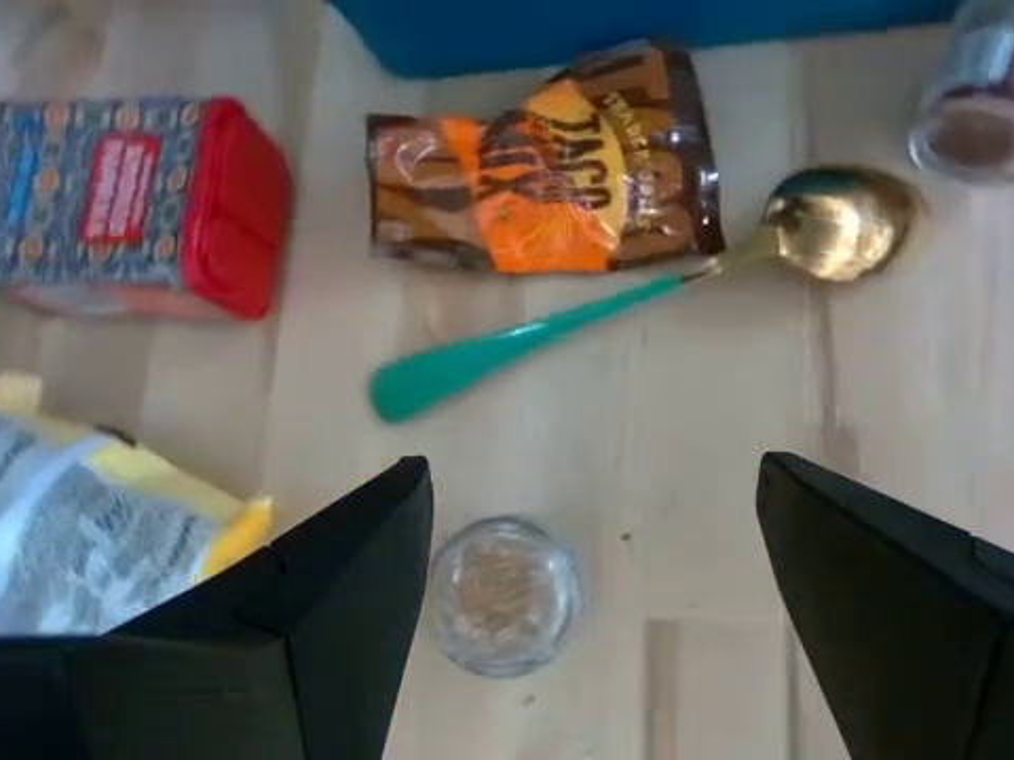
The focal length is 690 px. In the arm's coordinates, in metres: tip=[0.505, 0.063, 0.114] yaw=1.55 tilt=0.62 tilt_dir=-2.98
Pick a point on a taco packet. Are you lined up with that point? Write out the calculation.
Taco packet: at (548, 163)
Spot straight below the gripper: (625, 523)
Gap right in the picture ~ -0.022 m
Gap up in the picture ~ 0.116 m
Picture right, in the arm's axes = (cos(yaw), sin(yaw)) = (cos(1.55), sin(1.55)) = (0.021, 1.000)
Picture up, in the arm's axes = (-sin(yaw), cos(yaw)) = (-1.000, 0.021)
Move = gap right * picture right + gap up * picture up = -0.022 * (0.021, 1.000) + 0.116 * (-1.000, 0.021) = (-0.116, -0.020) m
New position = tip + move = (0.505, 0.063) + (-0.116, -0.020) = (0.389, 0.043) m
Distance to move = sqrt((-0.116)**2 + (-0.020)**2) = 0.118 m
Lined up (within 0.02 m)? 0.118 >= 0.02, so no
